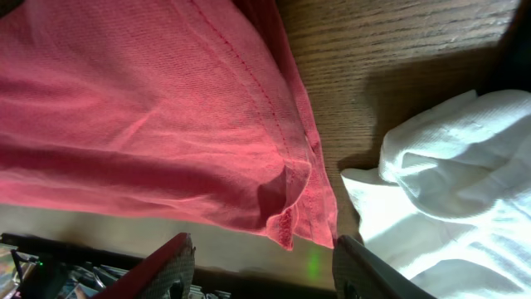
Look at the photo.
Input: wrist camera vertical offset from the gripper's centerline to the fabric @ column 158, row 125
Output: Up: 1.0 inches
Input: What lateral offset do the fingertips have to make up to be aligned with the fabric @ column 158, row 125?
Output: Left: 2.0 inches
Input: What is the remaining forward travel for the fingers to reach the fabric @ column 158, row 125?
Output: 2.1 inches
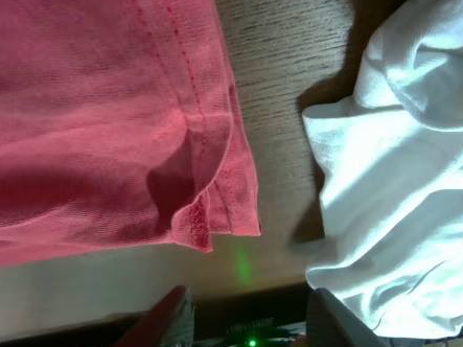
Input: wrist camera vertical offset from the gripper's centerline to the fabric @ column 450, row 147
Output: Up: 1.3 inches
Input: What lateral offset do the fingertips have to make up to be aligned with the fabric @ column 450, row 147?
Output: Right: 2.6 inches
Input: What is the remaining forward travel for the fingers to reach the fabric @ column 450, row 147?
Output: 1.4 inches
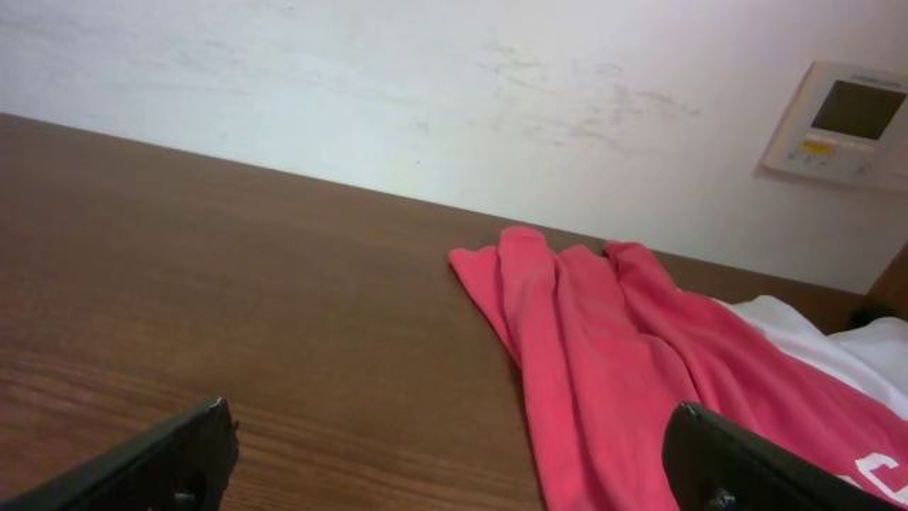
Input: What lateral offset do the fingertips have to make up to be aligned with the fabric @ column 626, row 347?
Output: Right: 5.7 inches
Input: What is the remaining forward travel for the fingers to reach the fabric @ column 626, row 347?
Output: 9.6 inches
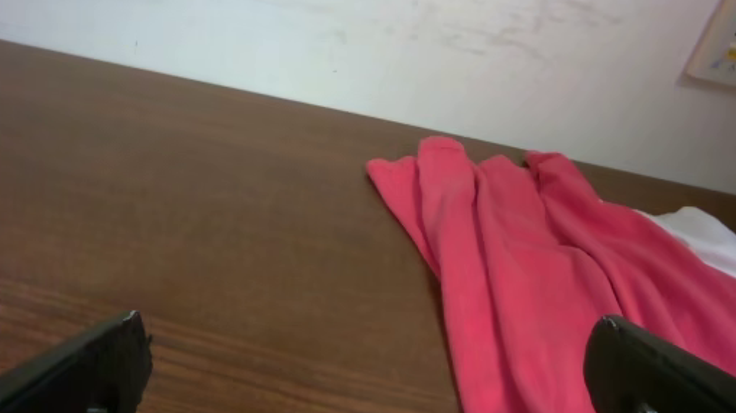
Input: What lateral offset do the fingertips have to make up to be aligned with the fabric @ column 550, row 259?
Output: Right: 5.8 inches
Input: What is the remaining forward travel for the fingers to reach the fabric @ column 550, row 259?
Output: 9.7 inches
